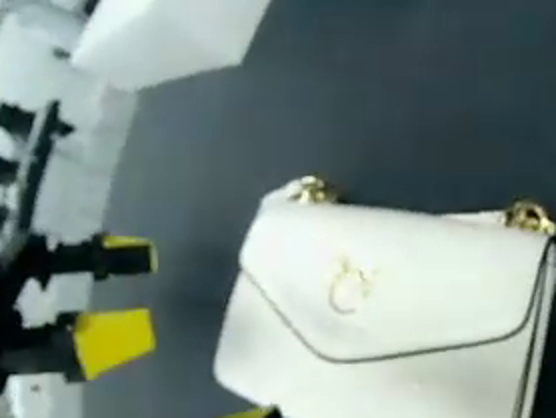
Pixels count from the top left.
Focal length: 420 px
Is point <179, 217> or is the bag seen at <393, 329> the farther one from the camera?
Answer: Point <179, 217> is farther.
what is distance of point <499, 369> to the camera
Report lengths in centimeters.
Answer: I'd say 16.1 centimeters.
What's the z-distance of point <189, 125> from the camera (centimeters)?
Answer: Depth: 53.7 centimeters.
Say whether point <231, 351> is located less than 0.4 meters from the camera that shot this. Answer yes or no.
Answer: Yes
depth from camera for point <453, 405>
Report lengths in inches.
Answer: Close to 6.7 inches.
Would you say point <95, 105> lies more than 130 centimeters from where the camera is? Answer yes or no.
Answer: No
